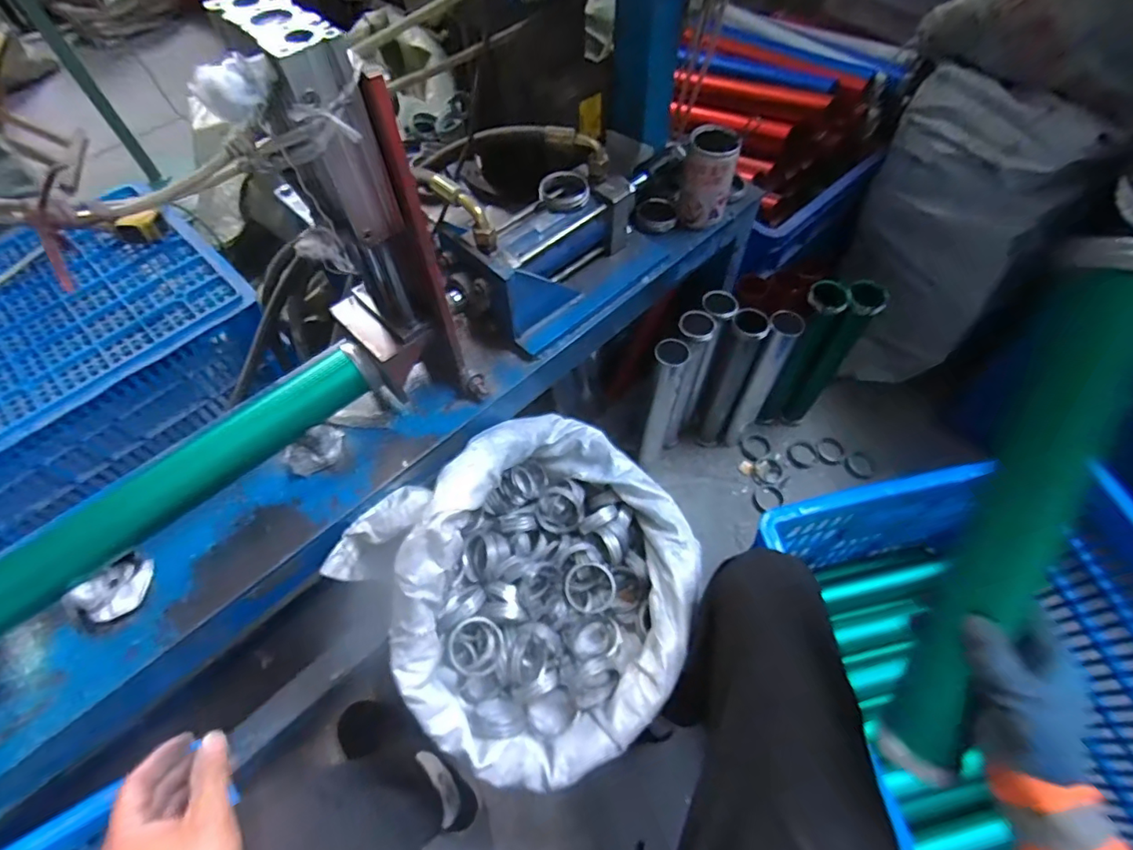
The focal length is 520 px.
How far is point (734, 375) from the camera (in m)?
0.92
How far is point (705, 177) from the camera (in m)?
0.65
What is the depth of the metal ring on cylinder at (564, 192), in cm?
61.4
